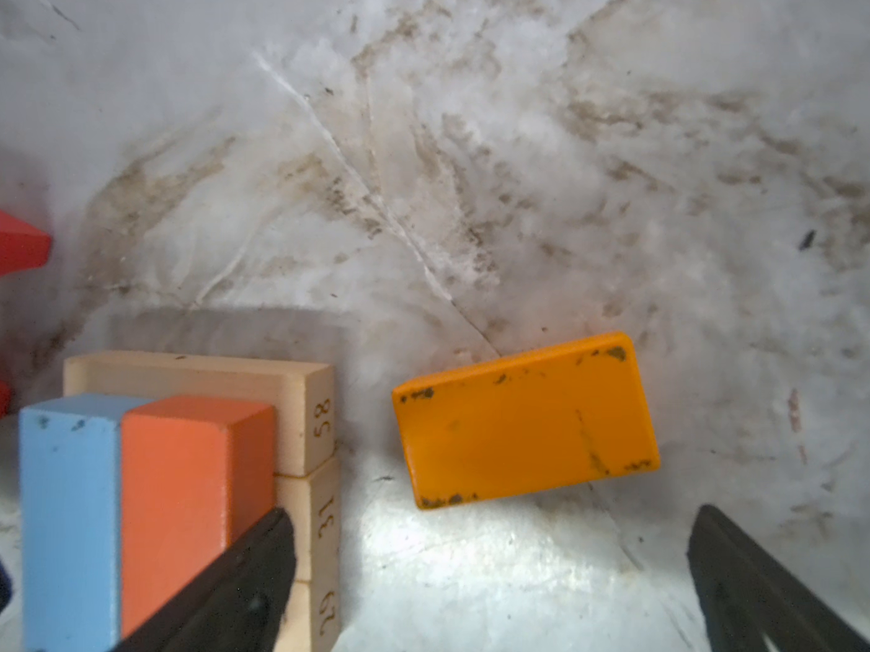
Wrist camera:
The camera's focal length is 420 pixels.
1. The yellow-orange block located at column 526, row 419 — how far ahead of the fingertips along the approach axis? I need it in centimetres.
1.2
